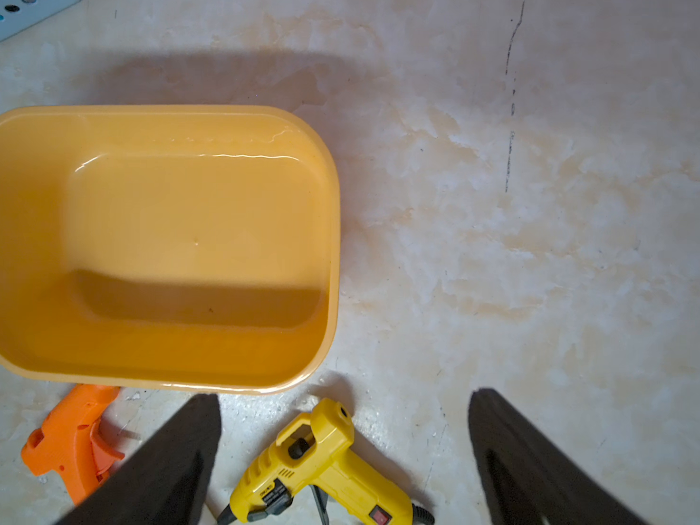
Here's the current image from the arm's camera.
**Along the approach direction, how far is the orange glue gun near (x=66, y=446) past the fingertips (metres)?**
0.10 metres

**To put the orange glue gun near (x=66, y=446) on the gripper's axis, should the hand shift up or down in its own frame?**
down

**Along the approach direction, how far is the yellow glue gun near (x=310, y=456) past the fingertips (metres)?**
0.08 metres

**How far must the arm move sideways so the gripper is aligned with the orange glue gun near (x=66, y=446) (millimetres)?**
224 millimetres left

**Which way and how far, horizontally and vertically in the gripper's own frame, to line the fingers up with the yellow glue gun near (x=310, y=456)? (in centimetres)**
2 centimetres left / 16 centimetres down

